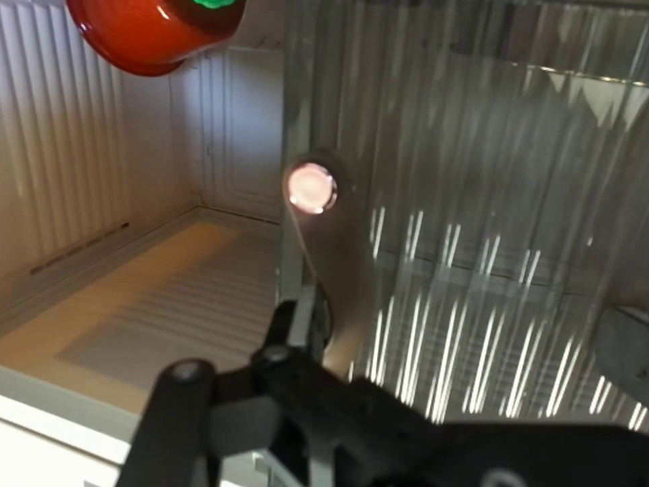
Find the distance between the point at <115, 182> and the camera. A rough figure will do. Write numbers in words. forty-two centimetres
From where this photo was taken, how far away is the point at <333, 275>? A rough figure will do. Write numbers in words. fifteen centimetres
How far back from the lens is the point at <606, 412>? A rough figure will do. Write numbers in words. fifteen centimetres
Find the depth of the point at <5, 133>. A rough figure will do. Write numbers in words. thirty-two centimetres
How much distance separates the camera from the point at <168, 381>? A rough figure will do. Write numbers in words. eleven centimetres
